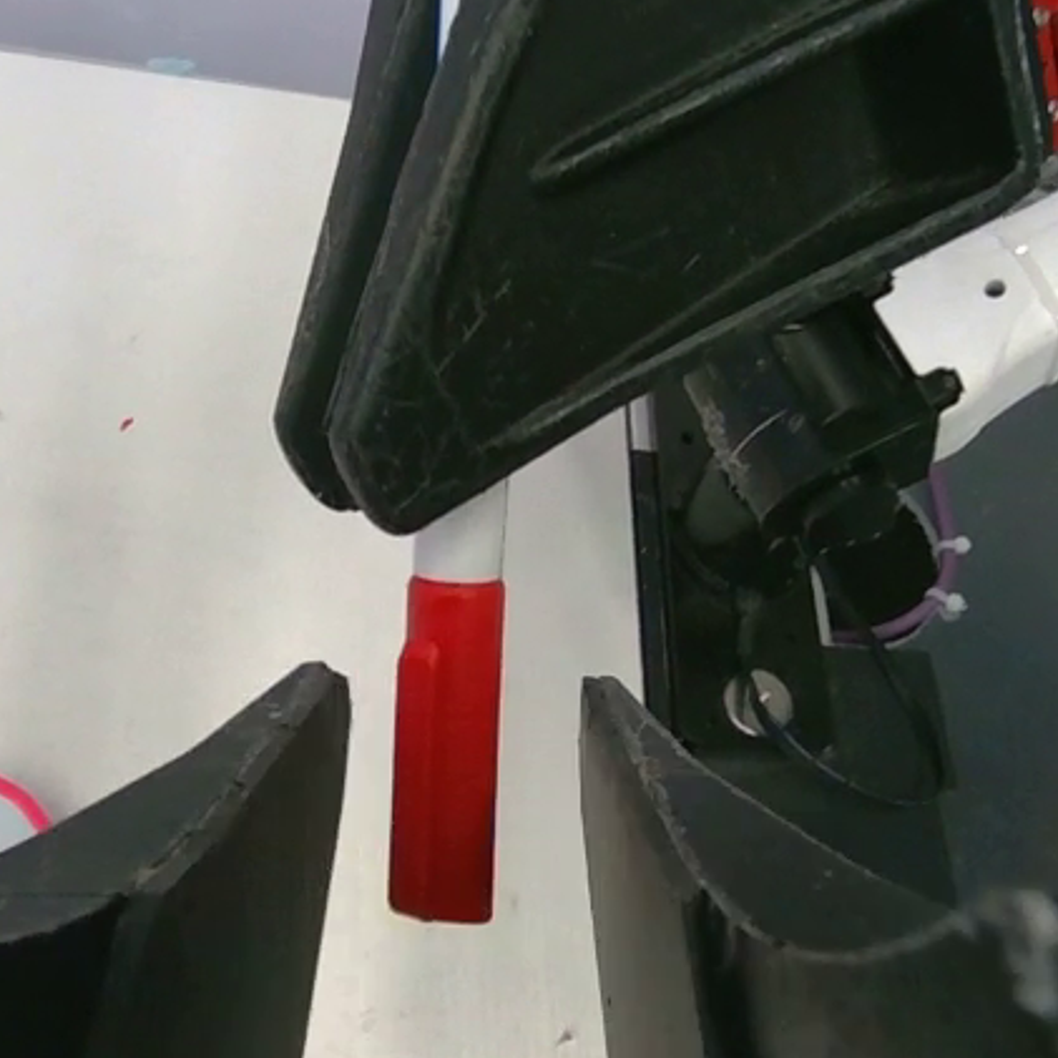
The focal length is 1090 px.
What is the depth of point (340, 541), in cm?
46.7
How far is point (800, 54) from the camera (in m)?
0.107
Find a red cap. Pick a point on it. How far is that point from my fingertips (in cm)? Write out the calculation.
Where the fingertips would meet: pixel (456, 695), depth ≈ 14.9 cm
Red cap: pixel (451, 634), depth ≈ 12.0 cm
Ahead = object depth − fingertip depth = 12.0 − 14.9 = -2.9 cm
Right of the fingertips ≈ 0.0 cm
Down from the fingertips ≈ -1.0 cm
Total distance = √(ahead² + right² + down²) = √((-2.9)² + 0.0² + (-1.0)²) = 3.1 cm
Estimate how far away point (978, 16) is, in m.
0.107
